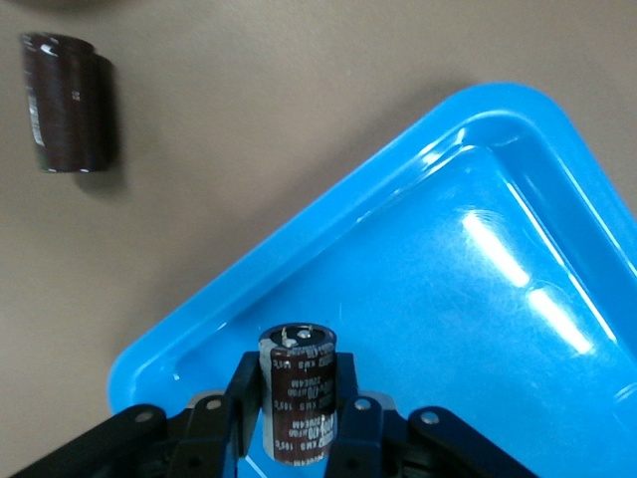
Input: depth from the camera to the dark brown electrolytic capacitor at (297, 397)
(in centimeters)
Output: 13.9 cm
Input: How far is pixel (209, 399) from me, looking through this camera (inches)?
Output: 4.8 in
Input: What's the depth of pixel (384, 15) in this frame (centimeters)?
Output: 18.3 cm
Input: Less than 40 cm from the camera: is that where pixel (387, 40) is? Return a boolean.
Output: true
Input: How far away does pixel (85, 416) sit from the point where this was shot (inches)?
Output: 9.4 in
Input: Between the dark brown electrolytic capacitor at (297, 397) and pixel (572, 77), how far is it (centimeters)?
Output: 19.2 cm
